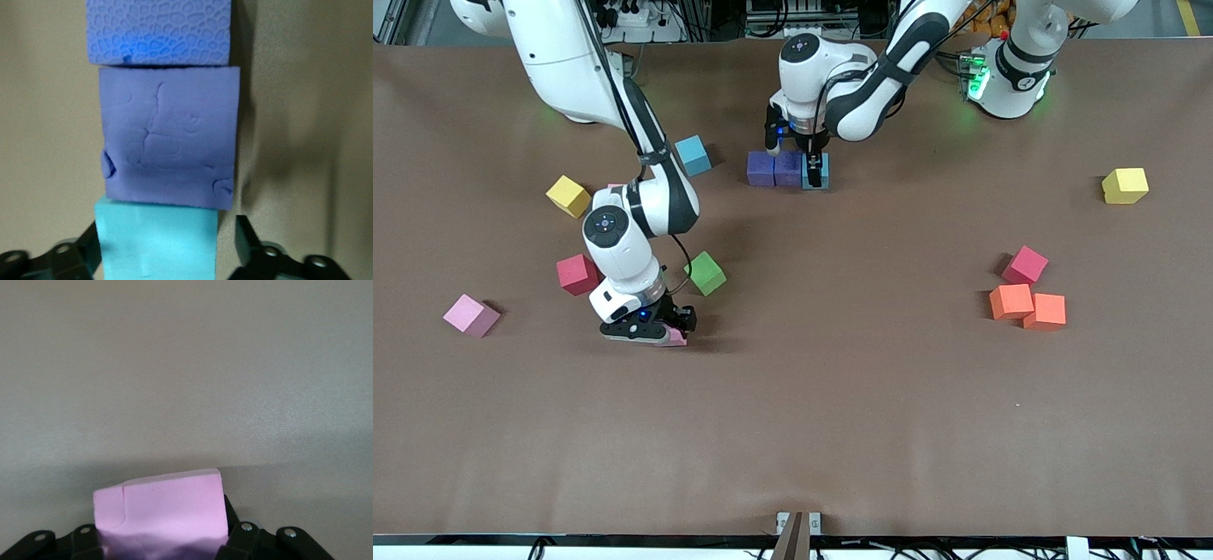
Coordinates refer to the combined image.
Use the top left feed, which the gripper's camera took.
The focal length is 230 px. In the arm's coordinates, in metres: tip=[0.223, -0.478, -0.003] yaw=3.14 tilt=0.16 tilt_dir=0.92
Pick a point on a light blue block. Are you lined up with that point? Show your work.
Light blue block: at (157, 242)
Going straight down, the gripper lands at: (175, 223)
Offset right in the picture ≈ 0.001 m
Offset up in the picture ≈ 0.024 m (measured parallel to the ground, though from here the point appears below the landing spot)
Picture right, in the arm's axes = (cos(yaw), sin(yaw)) = (cos(3.14), sin(3.14)) = (-1.000, 0.002)
Picture up, in the arm's axes = (-sin(yaw), cos(yaw)) = (-0.002, -1.000)
Move = offset right × picture right + offset up × picture up = 0.001 × (-1.000, 0.002) + 0.024 × (-0.002, -1.000) = (-0.001, -0.024) m
Goal = tip + move = (0.223, -0.478) + (-0.001, -0.024) = (0.222, -0.502) m
Distance to move = √((-0.001)² + (-0.024)²) = 0.024 m
Lined up (within 0.02 m)? 0.024 ≥ 0.02, so no
